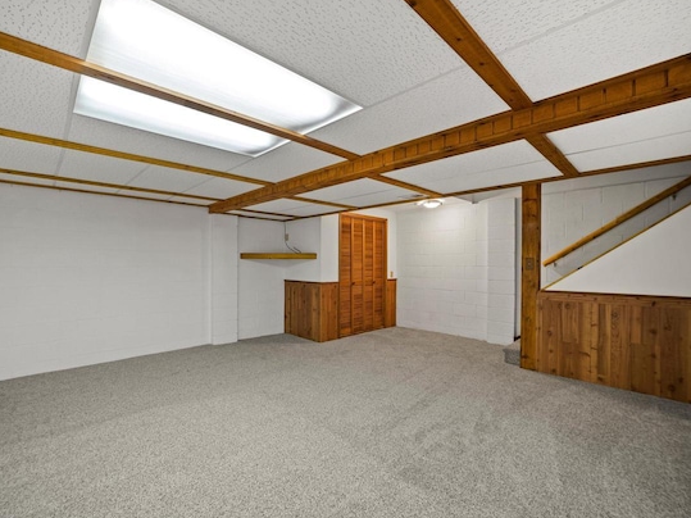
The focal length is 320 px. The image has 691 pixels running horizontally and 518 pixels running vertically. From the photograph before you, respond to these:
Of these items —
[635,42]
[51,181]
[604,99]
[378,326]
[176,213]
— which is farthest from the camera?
[378,326]

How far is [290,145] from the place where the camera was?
2.23m

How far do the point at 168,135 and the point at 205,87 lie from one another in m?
0.72

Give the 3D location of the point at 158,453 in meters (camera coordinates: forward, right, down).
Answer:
(2.08, -1.26, 1.30)

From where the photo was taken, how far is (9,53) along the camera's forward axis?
1169 mm

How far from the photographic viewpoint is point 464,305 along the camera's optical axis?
5.56 m

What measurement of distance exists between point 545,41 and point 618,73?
550mm

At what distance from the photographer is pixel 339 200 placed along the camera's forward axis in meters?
4.18

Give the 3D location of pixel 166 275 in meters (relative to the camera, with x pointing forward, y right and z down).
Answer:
(4.46, -2.61, 0.23)

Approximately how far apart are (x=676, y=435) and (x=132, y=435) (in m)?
3.95

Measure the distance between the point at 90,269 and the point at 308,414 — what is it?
3333mm

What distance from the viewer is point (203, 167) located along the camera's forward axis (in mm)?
2755

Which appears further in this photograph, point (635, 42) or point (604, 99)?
point (604, 99)

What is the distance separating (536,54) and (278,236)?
16.4 feet

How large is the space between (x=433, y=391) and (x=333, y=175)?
2286 millimetres

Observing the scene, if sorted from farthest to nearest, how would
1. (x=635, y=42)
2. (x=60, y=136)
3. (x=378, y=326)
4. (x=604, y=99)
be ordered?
(x=378, y=326)
(x=60, y=136)
(x=604, y=99)
(x=635, y=42)

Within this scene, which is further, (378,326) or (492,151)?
(378,326)

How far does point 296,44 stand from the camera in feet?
3.99

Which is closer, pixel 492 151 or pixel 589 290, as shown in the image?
pixel 492 151

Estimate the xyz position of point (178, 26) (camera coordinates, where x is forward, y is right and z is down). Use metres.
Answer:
(1.14, -0.62, -0.86)

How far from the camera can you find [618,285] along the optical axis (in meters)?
3.40

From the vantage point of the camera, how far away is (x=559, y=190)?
463 centimetres

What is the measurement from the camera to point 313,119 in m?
1.88
